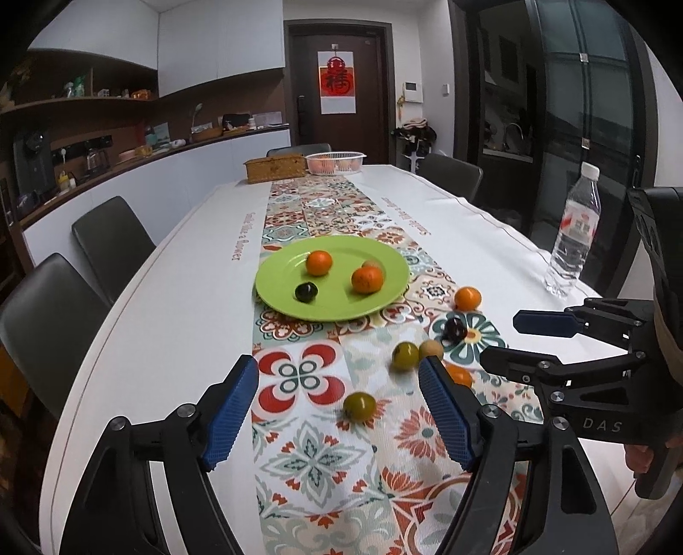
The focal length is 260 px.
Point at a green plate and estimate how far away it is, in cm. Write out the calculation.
Pixel: (283, 270)
Opposite edges: (255, 278), (408, 278)
Span in pixels = 408 - 255 = 153 px
True span ~ 21.1 cm
Depth = focal length * true span / span in pixels = 260 * 21.1 / 153 = 35.9 cm
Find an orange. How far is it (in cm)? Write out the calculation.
Pixel: (319, 263)
Opposite edges: (305, 263), (332, 263)
Span in pixels = 332 - 305 = 27 px
True span ~ 3.7 cm
Depth = focal length * true span / span in pixels = 260 * 3.7 / 27 = 35.6 cm
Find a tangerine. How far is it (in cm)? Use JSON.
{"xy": [468, 297], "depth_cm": 30.2}
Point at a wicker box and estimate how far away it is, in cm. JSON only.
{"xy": [285, 166], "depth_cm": 99.6}
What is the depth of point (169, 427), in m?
0.063
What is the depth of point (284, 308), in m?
0.304
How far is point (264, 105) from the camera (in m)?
1.723
